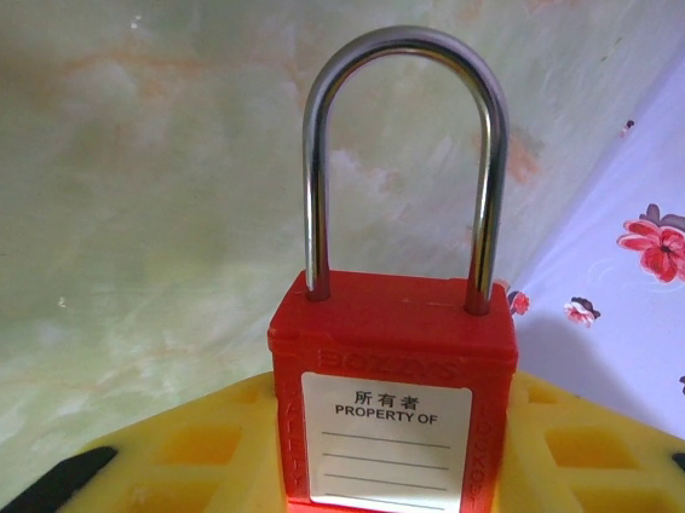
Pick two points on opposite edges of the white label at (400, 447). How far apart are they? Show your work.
Actual span ≈ 2.6 cm
Edges: (307, 438), (464, 454)
Apparent span = √((464 − 307)² + (454 − 438)²) = 158 px
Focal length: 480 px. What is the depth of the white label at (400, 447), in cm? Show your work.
Distance from the camera = focal length × actual span / apparent span = 480 × 2.6 / 158 = 7.9 cm
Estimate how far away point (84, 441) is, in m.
0.107
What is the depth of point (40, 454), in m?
0.098
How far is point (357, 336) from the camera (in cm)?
7.1
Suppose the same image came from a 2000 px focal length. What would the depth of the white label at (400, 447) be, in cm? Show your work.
Distance from the camera = focal length × actual span / apparent span = 2000 × 2.6 / 158 = 32.9 cm
